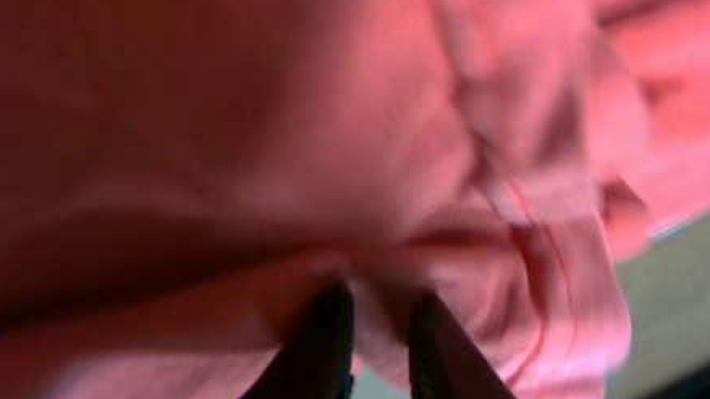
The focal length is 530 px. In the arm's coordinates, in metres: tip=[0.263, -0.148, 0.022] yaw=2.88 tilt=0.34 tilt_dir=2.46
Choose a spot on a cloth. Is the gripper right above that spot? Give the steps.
Cloth: pixel (241, 62)
Spot straight below the gripper: (344, 218)
Offset right in the picture ~ -0.016 m
Offset up in the picture ~ 0.040 m
Picture right, in the arm's axes = (cos(yaw), sin(yaw)) = (cos(2.88), sin(2.88)) = (-0.966, 0.259)
Picture up, in the arm's axes = (-sin(yaw), cos(yaw)) = (-0.259, -0.966)
Move = offset right * picture right + offset up * picture up = -0.016 * (-0.966, 0.259) + 0.040 * (-0.259, -0.966) = (0.005, -0.043) m
Target = tip + move = (0.263, -0.148) + (0.005, -0.043) = (0.268, -0.191) m
Length of the move = sqrt(0.005**2 + (-0.043)**2) = 0.043 m
Lined up (within 0.02 m)? 0.043 >= 0.02, so no
